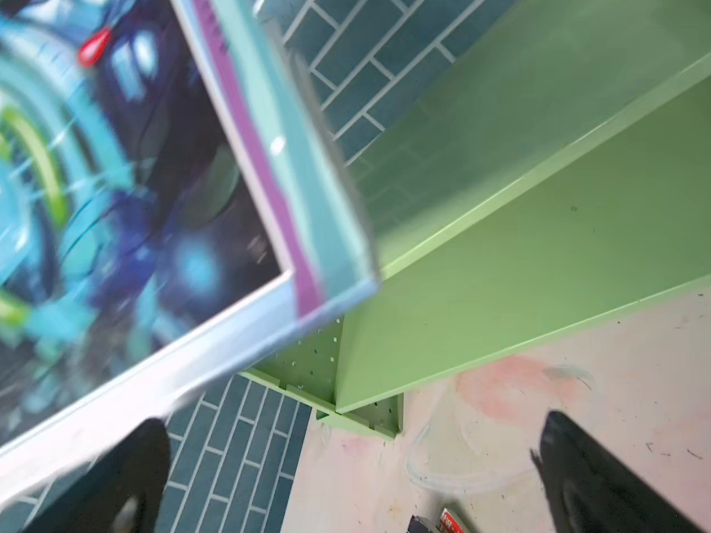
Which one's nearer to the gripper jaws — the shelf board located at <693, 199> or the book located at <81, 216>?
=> The book — that one's closer.
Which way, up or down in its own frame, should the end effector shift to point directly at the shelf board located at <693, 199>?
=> Move down.
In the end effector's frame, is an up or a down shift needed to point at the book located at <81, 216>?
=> You'd move up.
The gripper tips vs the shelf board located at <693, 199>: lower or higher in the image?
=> The gripper tips are lower in the image.
